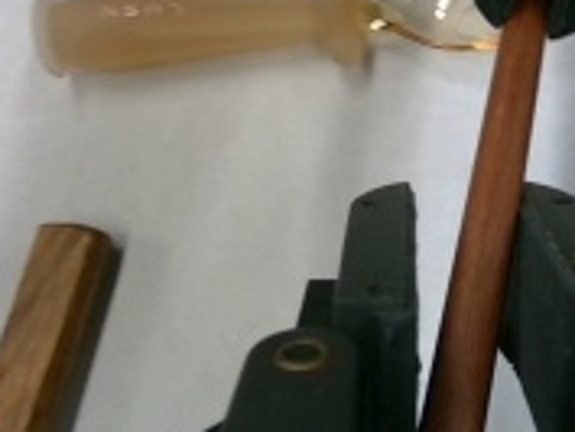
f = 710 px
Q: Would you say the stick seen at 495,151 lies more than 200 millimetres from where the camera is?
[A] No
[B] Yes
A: A
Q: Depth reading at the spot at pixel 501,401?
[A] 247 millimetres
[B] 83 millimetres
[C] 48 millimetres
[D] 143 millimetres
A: D
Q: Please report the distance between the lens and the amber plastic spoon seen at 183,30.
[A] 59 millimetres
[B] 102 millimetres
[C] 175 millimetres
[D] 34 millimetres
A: C
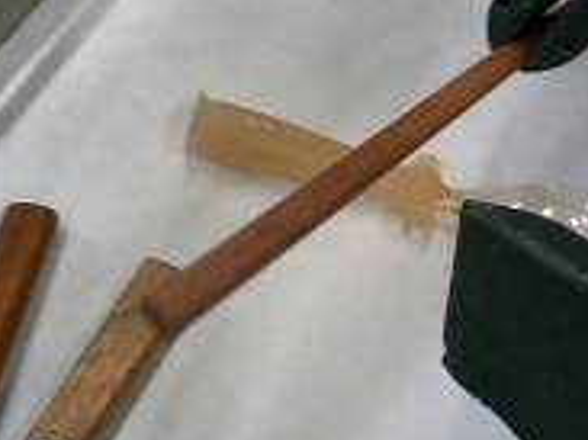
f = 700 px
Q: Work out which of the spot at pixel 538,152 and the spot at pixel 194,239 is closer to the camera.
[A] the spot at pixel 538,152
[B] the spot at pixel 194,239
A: B
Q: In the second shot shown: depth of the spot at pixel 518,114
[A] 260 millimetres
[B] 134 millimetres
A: A
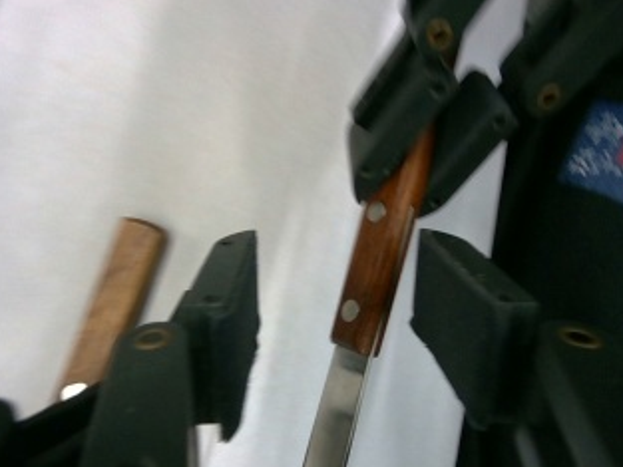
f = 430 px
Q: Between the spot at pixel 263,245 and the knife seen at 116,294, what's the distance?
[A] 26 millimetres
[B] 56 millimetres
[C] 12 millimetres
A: B
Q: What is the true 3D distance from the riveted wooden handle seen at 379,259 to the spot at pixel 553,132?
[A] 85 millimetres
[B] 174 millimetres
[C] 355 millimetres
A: B
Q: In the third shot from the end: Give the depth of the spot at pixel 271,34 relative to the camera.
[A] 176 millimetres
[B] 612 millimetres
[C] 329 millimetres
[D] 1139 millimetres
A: A
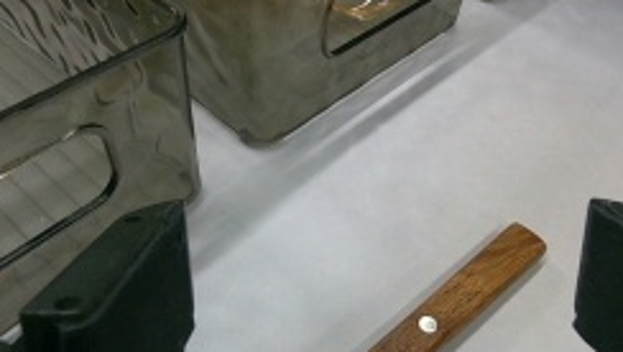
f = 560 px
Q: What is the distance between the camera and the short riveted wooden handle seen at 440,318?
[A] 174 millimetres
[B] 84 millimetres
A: A
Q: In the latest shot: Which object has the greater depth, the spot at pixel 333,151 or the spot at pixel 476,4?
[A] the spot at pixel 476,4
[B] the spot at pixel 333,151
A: A
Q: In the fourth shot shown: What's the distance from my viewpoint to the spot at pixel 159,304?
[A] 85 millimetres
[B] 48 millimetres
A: A
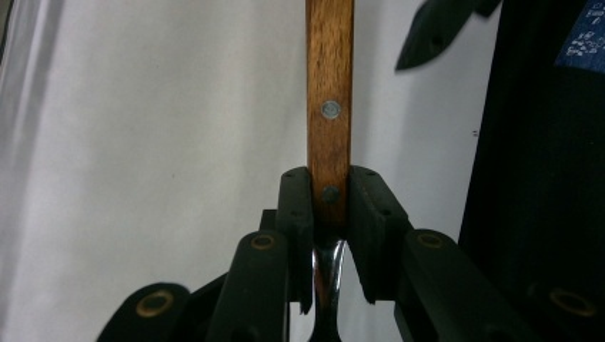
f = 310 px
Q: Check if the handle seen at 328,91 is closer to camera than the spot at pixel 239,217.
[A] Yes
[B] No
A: A
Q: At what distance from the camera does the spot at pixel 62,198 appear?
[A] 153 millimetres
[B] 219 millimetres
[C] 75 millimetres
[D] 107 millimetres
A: A
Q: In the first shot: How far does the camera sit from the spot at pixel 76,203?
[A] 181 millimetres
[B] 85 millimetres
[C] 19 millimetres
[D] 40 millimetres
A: A
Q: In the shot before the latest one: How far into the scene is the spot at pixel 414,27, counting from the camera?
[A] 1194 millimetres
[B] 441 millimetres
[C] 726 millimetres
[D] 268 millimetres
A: D
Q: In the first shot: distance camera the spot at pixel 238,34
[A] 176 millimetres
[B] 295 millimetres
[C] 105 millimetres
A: A
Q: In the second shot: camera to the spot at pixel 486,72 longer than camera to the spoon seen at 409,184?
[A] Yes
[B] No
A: B
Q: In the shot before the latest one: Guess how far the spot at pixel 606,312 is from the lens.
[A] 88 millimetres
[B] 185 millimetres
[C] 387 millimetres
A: A
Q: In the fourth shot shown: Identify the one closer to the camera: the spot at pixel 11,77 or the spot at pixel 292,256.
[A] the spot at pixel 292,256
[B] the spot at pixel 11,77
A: A
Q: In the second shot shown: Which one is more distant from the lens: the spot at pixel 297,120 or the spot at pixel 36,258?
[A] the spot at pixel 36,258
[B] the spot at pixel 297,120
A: B
